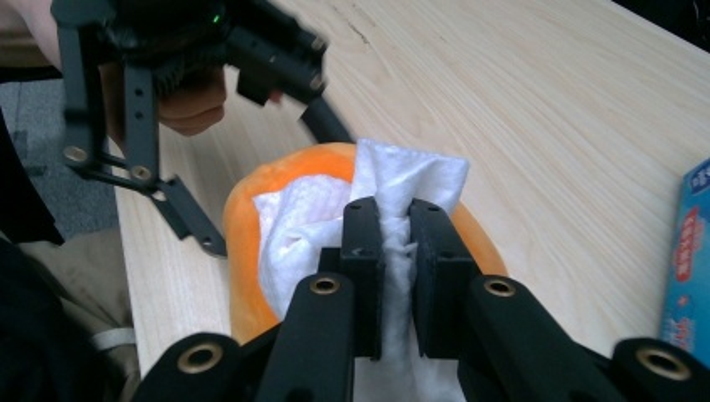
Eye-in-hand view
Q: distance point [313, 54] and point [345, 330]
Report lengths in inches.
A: around 6.2 in
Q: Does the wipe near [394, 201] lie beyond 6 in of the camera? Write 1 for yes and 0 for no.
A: 0
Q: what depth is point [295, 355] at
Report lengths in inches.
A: around 2.0 in
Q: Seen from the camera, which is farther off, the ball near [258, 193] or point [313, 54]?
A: point [313, 54]
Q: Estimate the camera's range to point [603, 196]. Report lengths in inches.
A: around 10.8 in
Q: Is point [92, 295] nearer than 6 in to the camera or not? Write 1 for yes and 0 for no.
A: 0
